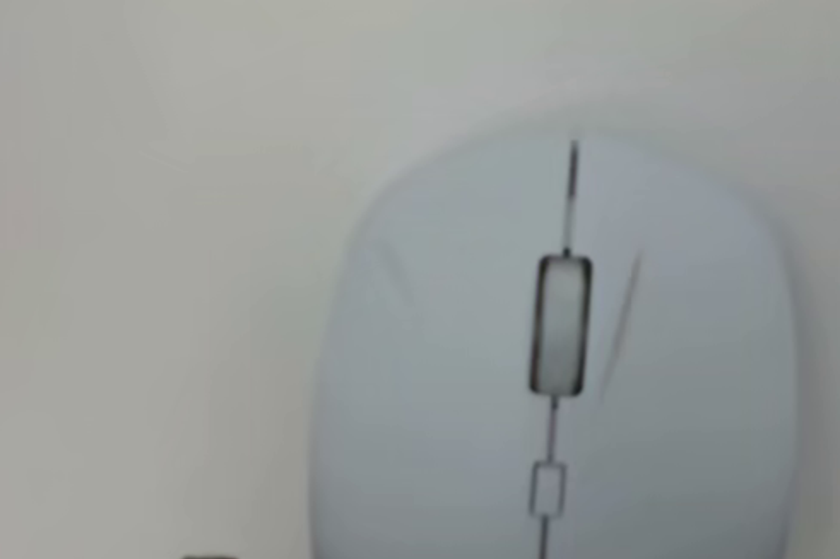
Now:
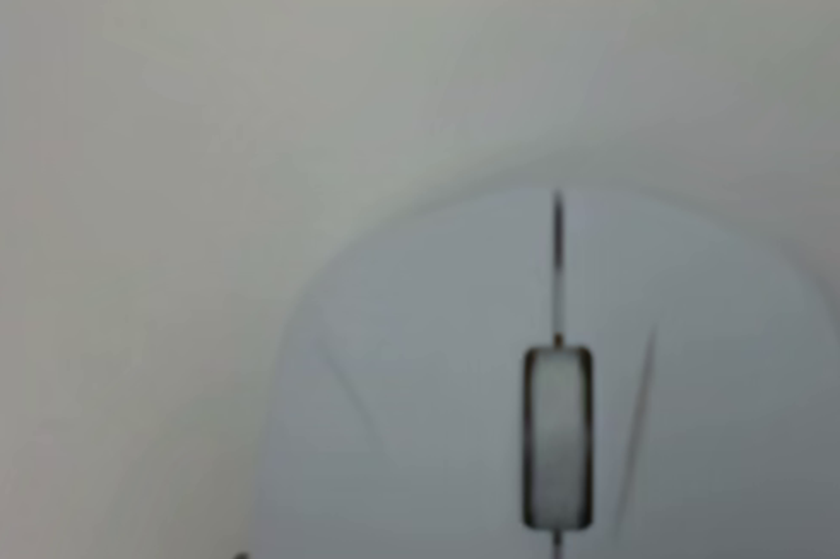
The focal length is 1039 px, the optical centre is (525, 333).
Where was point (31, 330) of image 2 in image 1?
[120, 250]
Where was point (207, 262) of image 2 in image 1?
[262, 190]
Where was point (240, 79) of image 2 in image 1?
[287, 39]
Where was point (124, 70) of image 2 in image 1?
[194, 34]
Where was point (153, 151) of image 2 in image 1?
[217, 99]
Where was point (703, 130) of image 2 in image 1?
[662, 72]
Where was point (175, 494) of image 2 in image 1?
[237, 386]
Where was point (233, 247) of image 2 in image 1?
[283, 177]
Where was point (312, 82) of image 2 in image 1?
[345, 40]
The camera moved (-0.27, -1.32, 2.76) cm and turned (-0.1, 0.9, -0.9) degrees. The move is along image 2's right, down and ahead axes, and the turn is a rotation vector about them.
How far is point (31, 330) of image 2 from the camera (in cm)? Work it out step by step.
In image 1: (120, 250)
Lens distortion: small
Corrected for the turn = (120, 250) rotated by (0.1, -0.9, 0.9) degrees = (102, 241)
Shift in y = 241 - 330 = -89 px
Pixels from centre = 241 - 333 = -92 px
Depth = (focal length * move down - pixels from centre * move ahead) / shift = (1039 * (-1.32) - (-92) * 2.76) / (-89) = (-1371.48 - (-253.92)) / (-89) = -1117.56 / (-89) = 12.6 cm
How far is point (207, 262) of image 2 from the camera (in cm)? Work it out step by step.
In image 1: (262, 190)
Lens distortion: small
Corrected for the turn = (262, 190) rotated by (0.1, -0.9, 0.9) degrees = (247, 183)
Shift in y = 183 - 262 = -79 px
Pixels from centre = 183 - 333 = -150 px
Depth = (focal length * move down - pixels from centre * move ahead) / shift = (1039 * (-1.32) - (-150) * 2.76) / (-79) = (-1371.48 - (-414)) / (-79) = -957.48 / (-79) = 12.1 cm
